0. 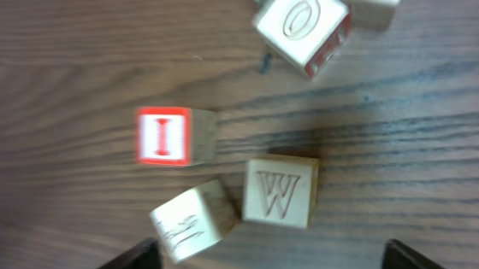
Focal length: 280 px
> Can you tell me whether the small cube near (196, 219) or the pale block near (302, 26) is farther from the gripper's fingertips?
the pale block
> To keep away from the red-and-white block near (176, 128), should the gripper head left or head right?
right
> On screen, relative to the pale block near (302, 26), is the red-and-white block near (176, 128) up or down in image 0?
down
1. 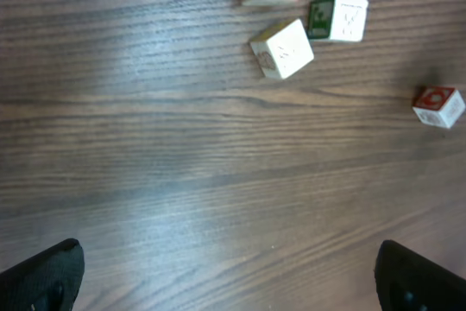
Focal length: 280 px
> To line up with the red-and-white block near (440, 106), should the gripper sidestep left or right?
right
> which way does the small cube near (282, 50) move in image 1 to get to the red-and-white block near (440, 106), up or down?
down
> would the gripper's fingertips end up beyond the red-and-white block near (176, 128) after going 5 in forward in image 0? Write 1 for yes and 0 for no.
1
